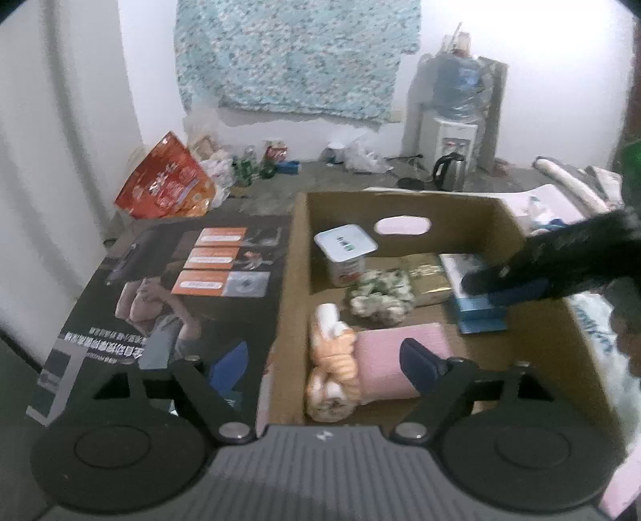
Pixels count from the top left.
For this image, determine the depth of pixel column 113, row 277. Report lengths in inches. That's 19.5 inches.
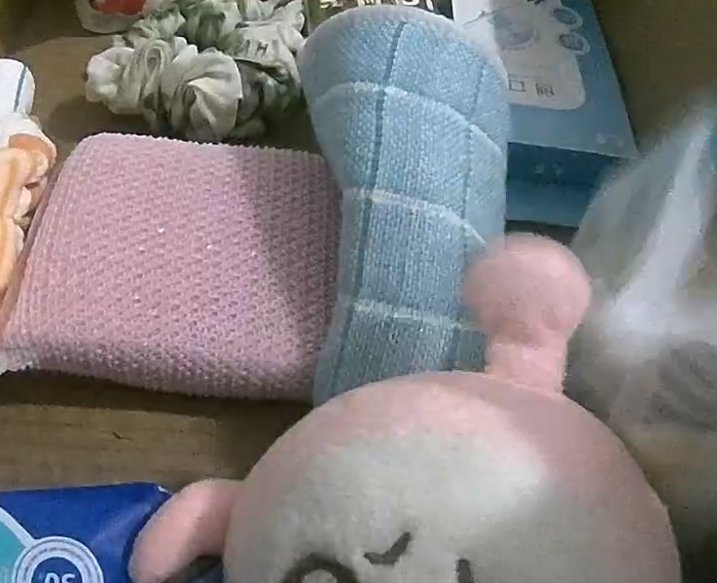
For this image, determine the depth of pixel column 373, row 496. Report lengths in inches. That's 4.4 inches.
